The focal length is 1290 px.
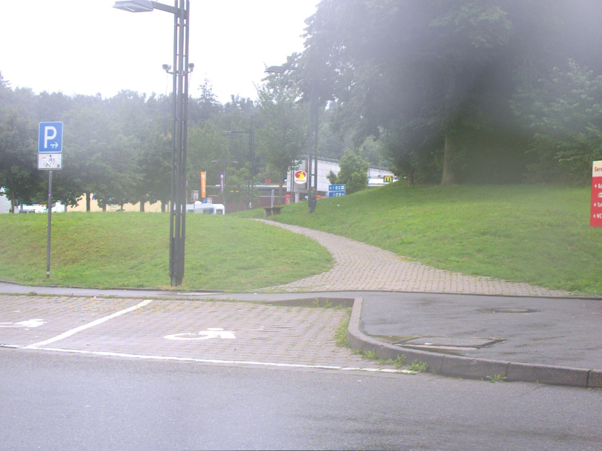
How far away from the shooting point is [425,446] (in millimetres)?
8297

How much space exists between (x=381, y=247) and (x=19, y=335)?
49.9 ft

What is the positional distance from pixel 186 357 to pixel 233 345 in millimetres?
1145

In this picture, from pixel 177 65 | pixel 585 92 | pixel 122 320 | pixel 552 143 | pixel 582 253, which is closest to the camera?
pixel 122 320

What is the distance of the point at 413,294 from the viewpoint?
19757 mm

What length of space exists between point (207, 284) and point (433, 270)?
4313 mm

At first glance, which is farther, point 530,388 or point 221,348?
point 221,348

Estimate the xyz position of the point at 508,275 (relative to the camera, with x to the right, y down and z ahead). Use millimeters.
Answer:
(3667, 875, 22794)

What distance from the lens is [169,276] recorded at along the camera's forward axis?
25.0m

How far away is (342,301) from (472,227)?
472 inches

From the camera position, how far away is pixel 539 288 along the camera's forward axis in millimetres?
20800

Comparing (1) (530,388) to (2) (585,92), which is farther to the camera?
(2) (585,92)

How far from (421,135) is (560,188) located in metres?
9.29

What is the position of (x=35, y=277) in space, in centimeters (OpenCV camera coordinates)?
(-521, 102, 2521)

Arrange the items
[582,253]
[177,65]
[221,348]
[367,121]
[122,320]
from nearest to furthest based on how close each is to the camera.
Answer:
[221,348]
[122,320]
[177,65]
[582,253]
[367,121]

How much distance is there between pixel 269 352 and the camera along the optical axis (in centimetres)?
1414

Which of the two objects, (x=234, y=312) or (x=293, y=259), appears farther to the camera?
(x=293, y=259)

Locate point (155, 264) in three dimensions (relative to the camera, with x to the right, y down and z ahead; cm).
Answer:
(-297, 80, 2626)

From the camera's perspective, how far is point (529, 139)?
47582 millimetres

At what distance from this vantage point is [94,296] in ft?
70.9

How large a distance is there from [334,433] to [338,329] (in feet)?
23.3

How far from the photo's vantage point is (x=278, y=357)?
529 inches

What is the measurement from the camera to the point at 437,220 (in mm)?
33789
